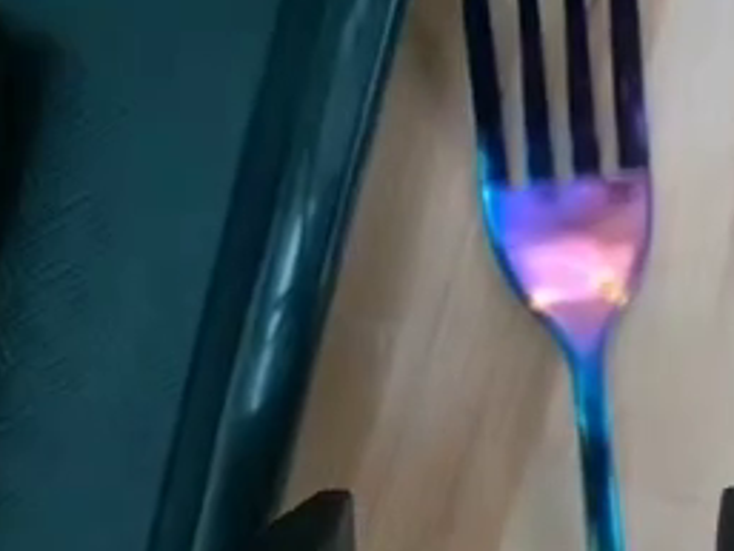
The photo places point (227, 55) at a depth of 142 mm.
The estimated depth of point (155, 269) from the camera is 142 mm.
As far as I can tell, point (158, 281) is 141 mm from the camera.
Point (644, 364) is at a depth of 130 mm.
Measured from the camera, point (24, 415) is 144 mm away.
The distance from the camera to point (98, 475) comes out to 141 mm.
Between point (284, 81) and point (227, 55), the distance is 14 mm.
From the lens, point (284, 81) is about 133 mm away.
